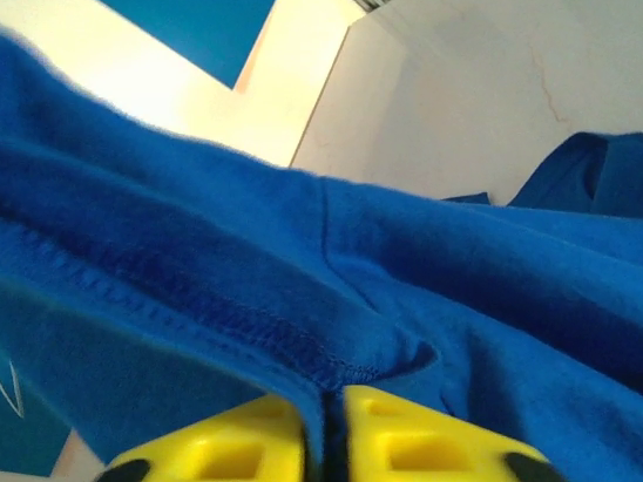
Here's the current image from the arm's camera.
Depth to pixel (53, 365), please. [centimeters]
10.2 centimeters

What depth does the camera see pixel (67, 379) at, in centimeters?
10.3 centimeters

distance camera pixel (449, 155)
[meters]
0.424 meters

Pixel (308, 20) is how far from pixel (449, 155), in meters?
0.410 meters

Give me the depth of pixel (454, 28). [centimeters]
50.6 centimeters

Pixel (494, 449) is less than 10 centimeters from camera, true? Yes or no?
yes

